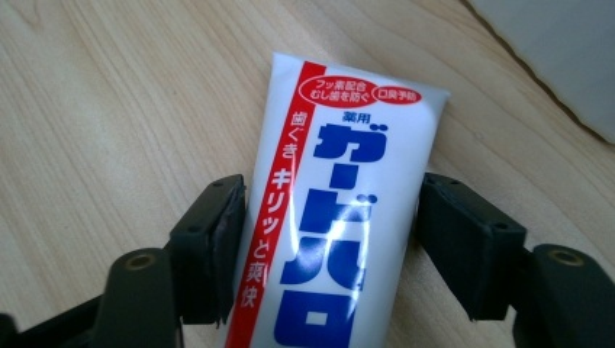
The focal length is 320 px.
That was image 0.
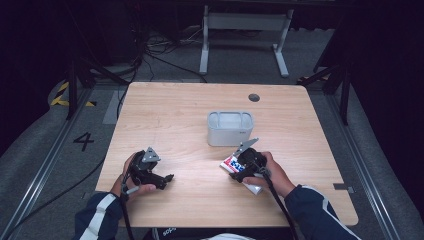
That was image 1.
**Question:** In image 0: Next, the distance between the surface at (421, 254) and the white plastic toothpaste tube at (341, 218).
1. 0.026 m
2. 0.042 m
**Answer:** 2

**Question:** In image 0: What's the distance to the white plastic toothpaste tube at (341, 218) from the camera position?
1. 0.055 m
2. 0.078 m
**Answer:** 2

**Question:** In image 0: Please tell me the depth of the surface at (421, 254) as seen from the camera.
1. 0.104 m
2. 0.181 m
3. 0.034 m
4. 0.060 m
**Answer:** 1

